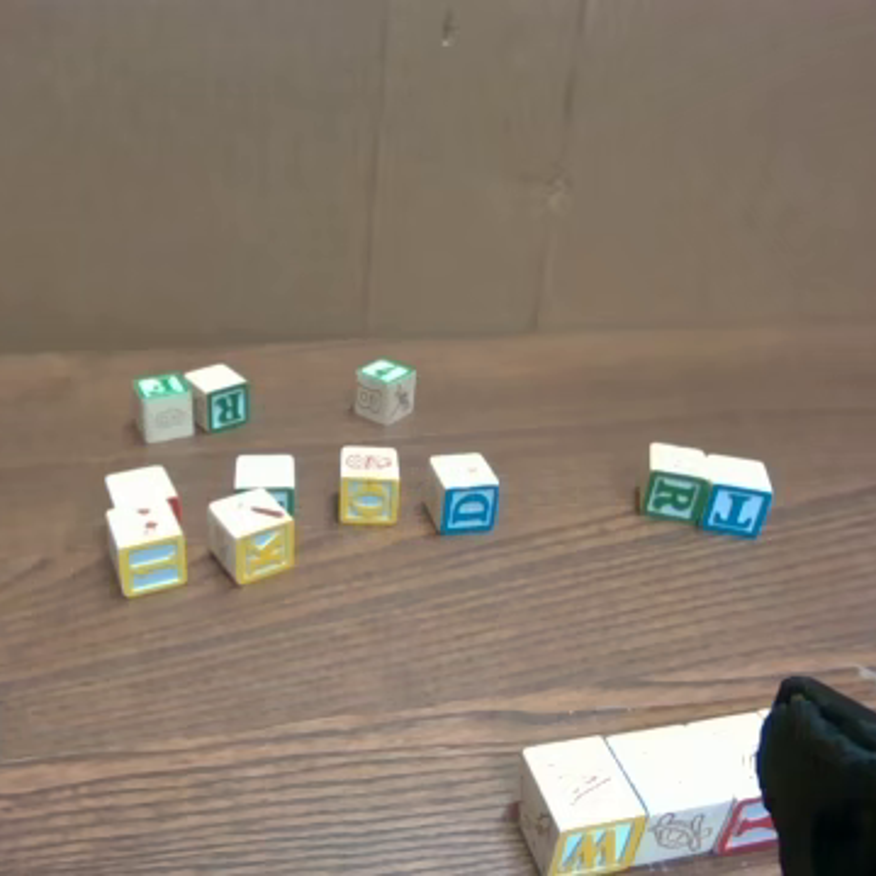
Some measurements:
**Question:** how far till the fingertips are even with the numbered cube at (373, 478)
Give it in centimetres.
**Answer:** ~28.8 cm

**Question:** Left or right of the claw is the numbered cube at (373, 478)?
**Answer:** Right

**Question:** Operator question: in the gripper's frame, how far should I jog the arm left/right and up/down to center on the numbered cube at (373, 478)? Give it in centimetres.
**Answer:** 1.4 cm right, 12.5 cm down

